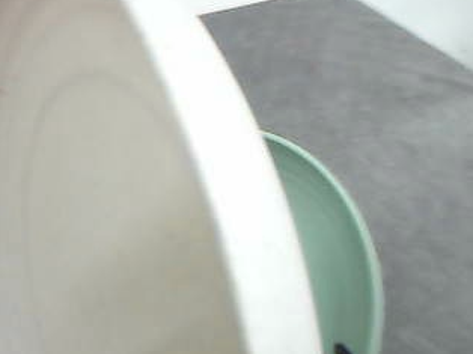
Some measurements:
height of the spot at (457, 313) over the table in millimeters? 0 mm
